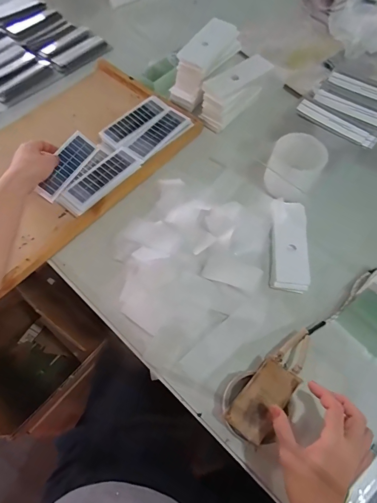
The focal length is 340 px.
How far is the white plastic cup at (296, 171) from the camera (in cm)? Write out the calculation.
Opposite edges: (309, 134), (277, 198)
Physical size across the view ≈ 12.5 cm
Size in pixels = √((309 − 277)² + (198 − 134)²) = 72 px
Depth = focal length × physical size ÷ size in pixels = 340 × 12.5 ÷ 72 = 59.0 cm
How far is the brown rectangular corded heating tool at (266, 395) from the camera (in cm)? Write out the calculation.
Opposite edges: (282, 365), (239, 435)
Physical size across the view ≈ 10.6 cm
Size in pixels = √((282 − 239)² + (435 − 365)²) = 82 px
Depth = focal length × physical size ÷ size in pixels = 340 × 10.6 ÷ 82 = 44.0 cm
